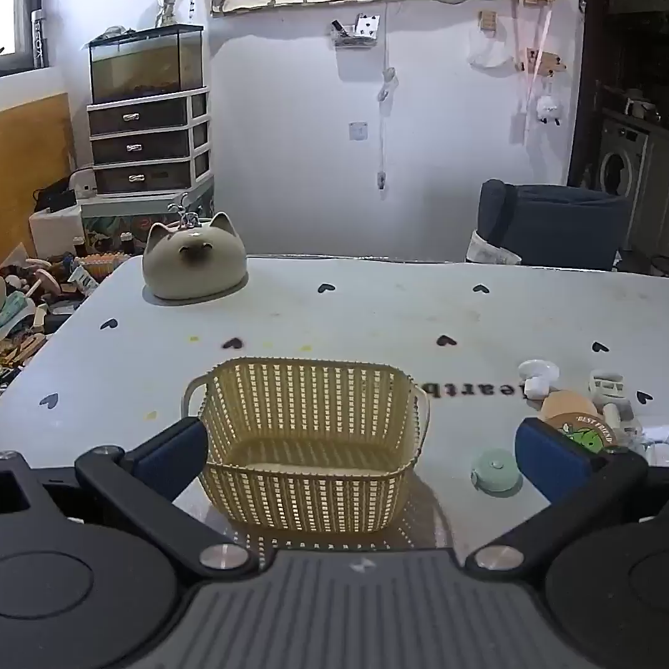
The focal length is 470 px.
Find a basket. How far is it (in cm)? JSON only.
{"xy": [316, 447], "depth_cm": 47.7}
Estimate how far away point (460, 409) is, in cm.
53.3
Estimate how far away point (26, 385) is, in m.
0.527
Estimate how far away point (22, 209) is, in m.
1.168
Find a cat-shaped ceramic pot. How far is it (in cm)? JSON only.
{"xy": [201, 261], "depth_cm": 71.2}
